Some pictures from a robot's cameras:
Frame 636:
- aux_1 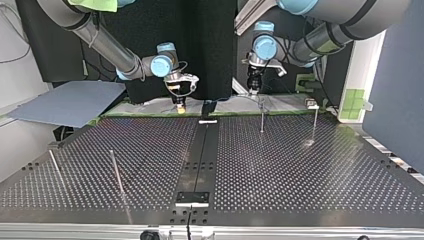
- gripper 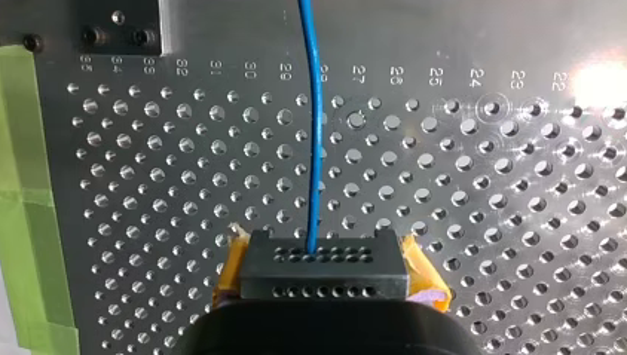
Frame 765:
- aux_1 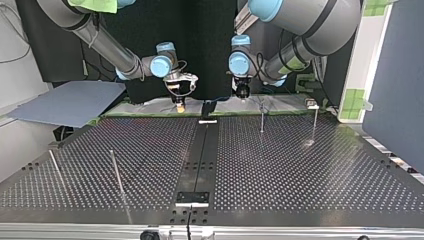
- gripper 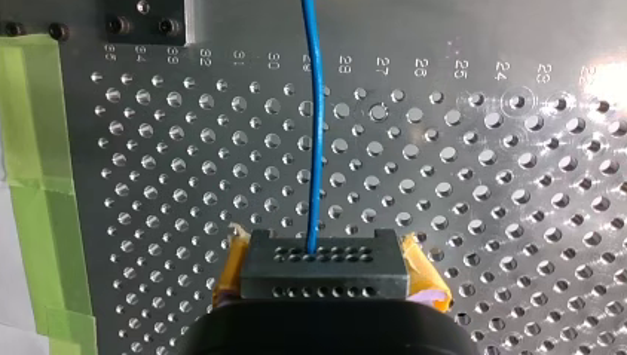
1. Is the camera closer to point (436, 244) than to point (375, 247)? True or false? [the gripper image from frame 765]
False
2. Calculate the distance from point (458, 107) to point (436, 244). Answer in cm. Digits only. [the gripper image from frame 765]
7.9
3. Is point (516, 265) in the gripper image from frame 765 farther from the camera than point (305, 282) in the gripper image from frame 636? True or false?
True
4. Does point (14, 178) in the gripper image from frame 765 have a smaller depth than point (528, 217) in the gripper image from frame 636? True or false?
False
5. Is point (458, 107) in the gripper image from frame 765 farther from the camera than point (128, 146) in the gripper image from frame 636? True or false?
False
